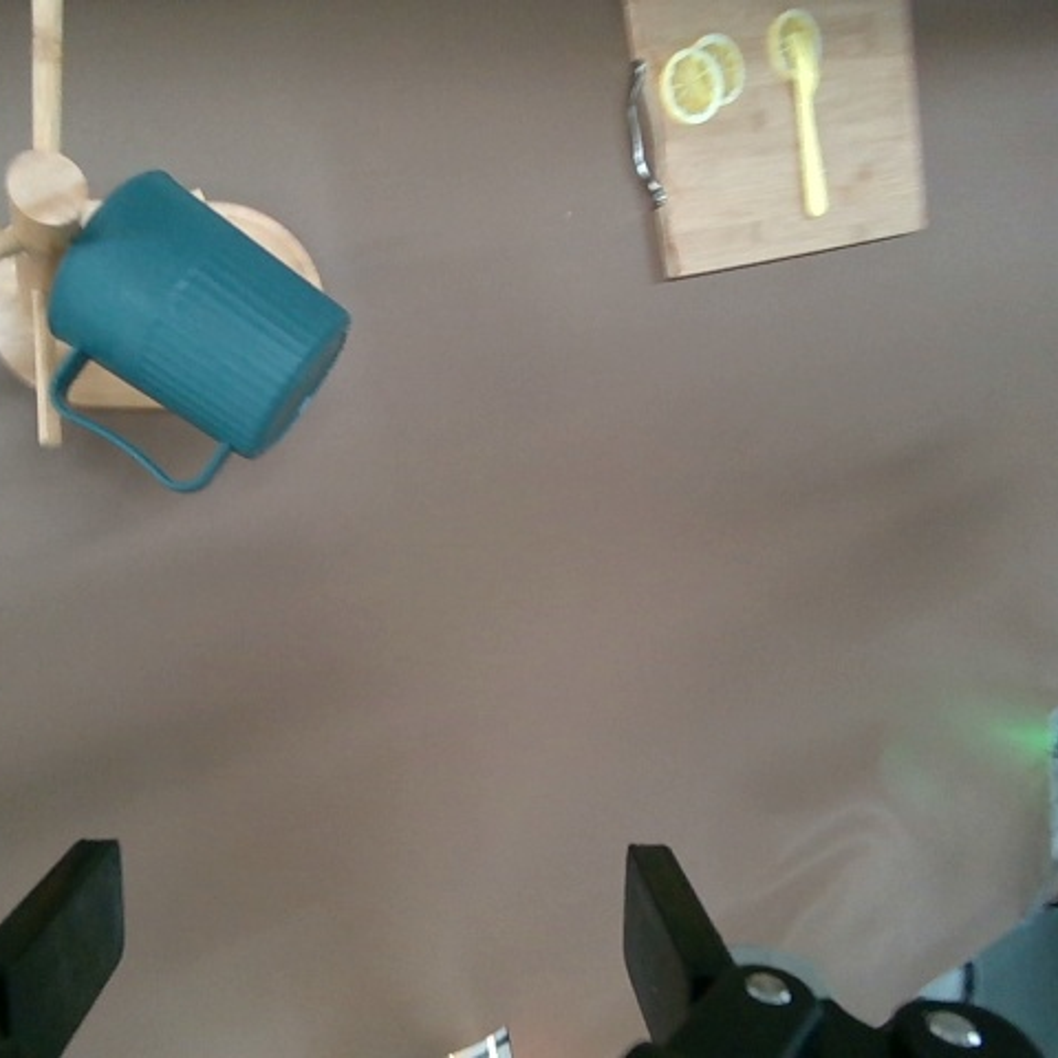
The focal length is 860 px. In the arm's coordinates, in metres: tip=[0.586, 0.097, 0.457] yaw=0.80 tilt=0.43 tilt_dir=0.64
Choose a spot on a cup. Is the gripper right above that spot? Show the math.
Cup: pixel (195, 331)
Where the gripper would land: (134, 539)
Gap right in the picture ≈ 0.005 m
Gap up in the picture ≈ 0.117 m
Picture right, in the arm's axes = (cos(yaw), sin(yaw)) = (cos(0.80), sin(0.80)) = (0.697, 0.717)
Picture up, in the arm's axes = (-sin(yaw), cos(yaw)) = (-0.717, 0.697)
Move = gap right · picture right + gap up · picture up = 0.005 · (0.697, 0.717) + 0.117 · (-0.717, 0.697) = (-0.080, 0.085) m
New position = tip + move = (0.586, 0.097) + (-0.080, 0.085) = (0.506, 0.182) m
Length of the move = √((-0.080)² + 0.085²) = 0.117 m
Lined up (within 0.02 m)? 0.117 ≥ 0.02, so no
